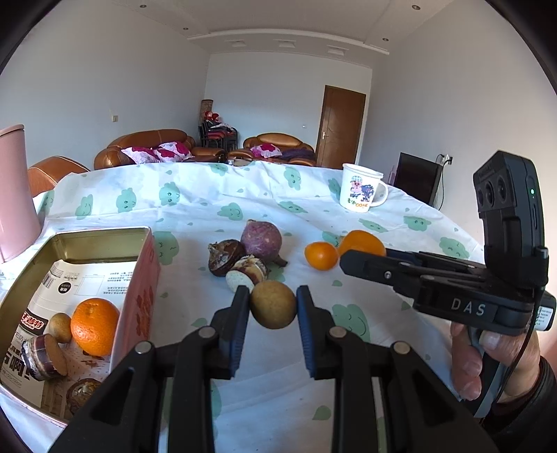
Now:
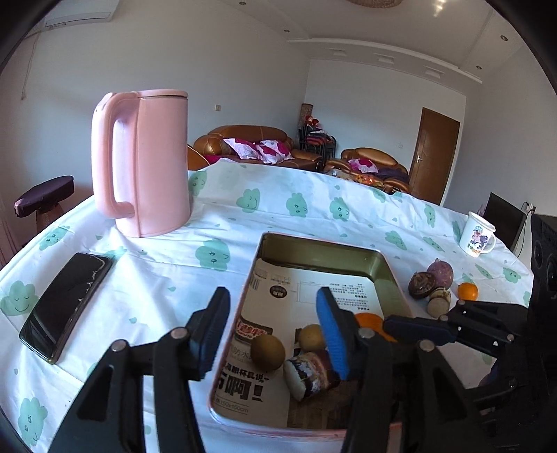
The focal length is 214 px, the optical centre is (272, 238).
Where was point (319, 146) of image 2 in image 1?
[220, 140]
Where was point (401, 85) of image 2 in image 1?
[303, 68]
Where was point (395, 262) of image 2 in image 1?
[211, 236]
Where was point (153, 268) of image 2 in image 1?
[3, 284]
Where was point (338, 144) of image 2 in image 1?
[240, 134]
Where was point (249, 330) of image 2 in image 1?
[32, 322]
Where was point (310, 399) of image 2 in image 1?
[55, 384]
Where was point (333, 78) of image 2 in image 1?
[233, 70]
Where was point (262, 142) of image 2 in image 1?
[160, 146]
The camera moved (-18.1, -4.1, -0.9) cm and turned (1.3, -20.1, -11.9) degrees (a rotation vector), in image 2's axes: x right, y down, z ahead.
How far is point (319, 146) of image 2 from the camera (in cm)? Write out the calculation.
Match in image 1: (220, 140)
Lens distortion: too large to triangulate
Estimated depth ~ 383.9 cm
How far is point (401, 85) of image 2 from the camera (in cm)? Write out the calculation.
Match in image 1: (303, 68)
Lens distortion: too large to triangulate
Estimated depth ~ 289.2 cm
